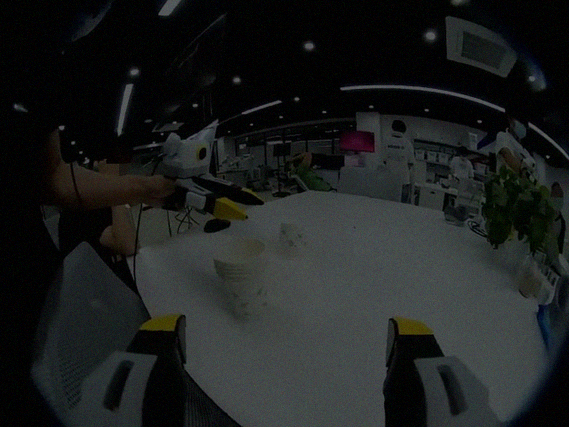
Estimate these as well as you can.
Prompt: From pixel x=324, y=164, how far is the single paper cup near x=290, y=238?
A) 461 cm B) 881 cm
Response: A

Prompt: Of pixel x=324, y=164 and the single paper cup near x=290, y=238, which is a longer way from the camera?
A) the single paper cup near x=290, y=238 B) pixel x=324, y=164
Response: B

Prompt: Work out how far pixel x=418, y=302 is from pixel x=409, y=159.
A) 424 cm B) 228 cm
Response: B

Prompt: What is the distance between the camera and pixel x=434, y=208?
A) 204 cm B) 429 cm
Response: A

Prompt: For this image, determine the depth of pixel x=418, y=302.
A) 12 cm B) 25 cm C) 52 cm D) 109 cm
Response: B

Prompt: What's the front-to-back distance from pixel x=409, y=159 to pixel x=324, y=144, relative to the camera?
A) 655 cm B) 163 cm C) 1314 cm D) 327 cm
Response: D

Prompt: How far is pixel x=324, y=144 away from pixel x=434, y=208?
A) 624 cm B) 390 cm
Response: B

